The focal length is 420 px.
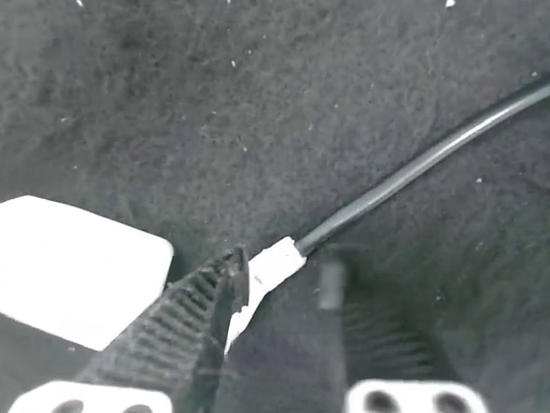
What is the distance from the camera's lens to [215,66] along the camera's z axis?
0.108m

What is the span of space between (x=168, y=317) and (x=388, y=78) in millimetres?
79

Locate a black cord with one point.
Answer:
[433,155]

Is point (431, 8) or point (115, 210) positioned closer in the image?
point (431, 8)

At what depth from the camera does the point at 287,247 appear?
0.122 meters

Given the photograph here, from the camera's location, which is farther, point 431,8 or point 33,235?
point 33,235

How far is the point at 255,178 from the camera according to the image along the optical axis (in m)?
0.117

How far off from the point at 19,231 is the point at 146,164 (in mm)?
45

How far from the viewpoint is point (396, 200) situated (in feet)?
0.381

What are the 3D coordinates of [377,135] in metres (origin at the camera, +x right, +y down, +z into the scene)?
(0.027, -0.018, 0.111)

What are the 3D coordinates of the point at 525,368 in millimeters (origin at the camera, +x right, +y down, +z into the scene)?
(77, 50, 130)

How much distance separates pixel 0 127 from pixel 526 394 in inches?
6.91

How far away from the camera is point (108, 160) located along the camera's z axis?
11.9 cm

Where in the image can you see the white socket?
(69, 276)

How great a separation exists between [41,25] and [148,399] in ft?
0.307

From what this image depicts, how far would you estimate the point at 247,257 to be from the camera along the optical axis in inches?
4.86

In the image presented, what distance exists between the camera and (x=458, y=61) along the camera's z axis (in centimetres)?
10.4

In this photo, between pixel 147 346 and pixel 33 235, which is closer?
pixel 147 346

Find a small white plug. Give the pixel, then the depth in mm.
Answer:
(274, 263), 125 mm

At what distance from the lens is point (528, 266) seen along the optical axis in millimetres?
120
